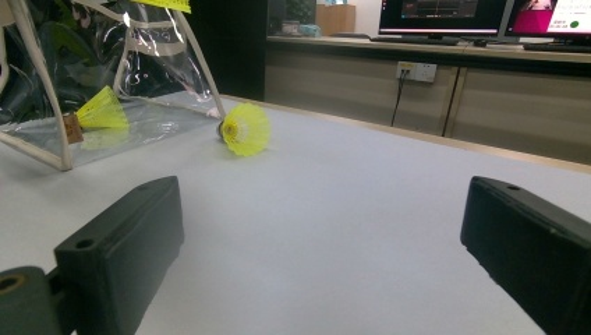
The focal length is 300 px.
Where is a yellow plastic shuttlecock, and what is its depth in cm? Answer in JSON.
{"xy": [244, 127], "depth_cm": 38.6}
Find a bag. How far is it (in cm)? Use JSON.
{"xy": [108, 85], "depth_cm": 41.1}
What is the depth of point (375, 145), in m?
0.41
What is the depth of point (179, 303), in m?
0.18
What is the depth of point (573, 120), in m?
1.13
